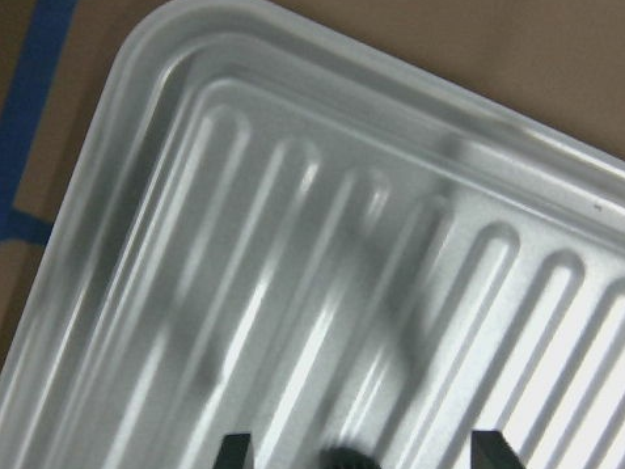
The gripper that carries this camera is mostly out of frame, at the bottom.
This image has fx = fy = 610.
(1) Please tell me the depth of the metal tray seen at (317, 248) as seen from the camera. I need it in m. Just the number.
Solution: 0.168
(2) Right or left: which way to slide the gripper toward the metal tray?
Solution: left
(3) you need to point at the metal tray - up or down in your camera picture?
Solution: up
